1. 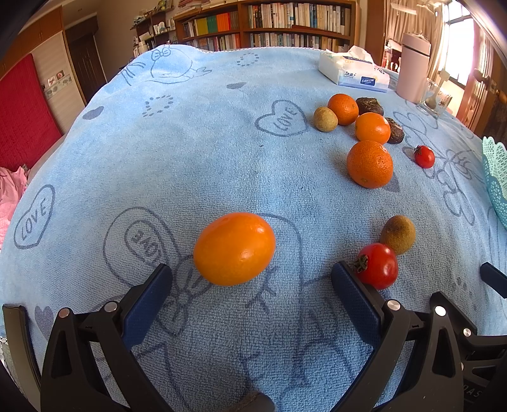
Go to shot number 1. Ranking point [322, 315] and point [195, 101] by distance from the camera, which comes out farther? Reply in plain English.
Between point [322, 315] and point [195, 101], the greater distance from the camera belongs to point [195, 101].

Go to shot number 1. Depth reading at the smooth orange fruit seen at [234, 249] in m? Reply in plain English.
The depth of the smooth orange fruit seen at [234, 249] is 0.09 meters.

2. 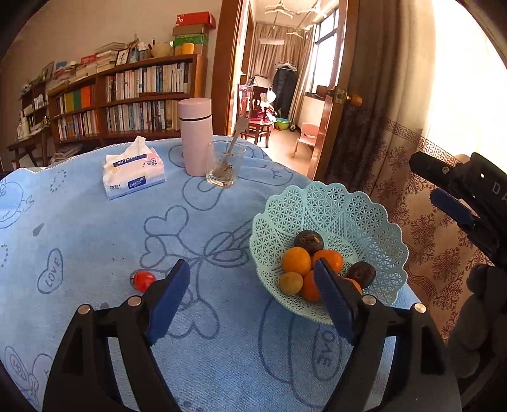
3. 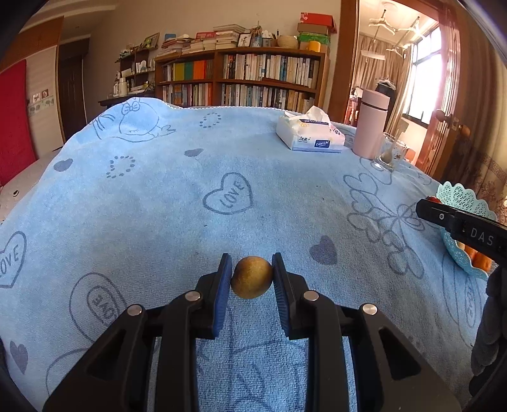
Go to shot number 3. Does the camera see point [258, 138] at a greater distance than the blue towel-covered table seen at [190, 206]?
Yep.

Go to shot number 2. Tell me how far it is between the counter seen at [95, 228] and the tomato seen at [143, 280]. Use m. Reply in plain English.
The counter seen at [95, 228] and the tomato seen at [143, 280] are 0.15 meters apart.

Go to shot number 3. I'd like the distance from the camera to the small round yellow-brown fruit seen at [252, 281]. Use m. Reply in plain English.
Looking through the camera, the small round yellow-brown fruit seen at [252, 281] is about 0.11 meters away.

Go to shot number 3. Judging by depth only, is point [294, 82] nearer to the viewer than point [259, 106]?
Yep.

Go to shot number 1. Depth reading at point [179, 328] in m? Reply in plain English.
The range from the camera to point [179, 328] is 0.09 meters.

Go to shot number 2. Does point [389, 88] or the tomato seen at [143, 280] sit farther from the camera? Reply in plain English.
As for point [389, 88] and the tomato seen at [143, 280], the farther away is point [389, 88].

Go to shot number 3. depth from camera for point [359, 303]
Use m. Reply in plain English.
From the lens, point [359, 303] is about 0.14 meters away.

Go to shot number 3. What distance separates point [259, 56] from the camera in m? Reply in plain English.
The camera is separated from point [259, 56] by 1.09 meters.

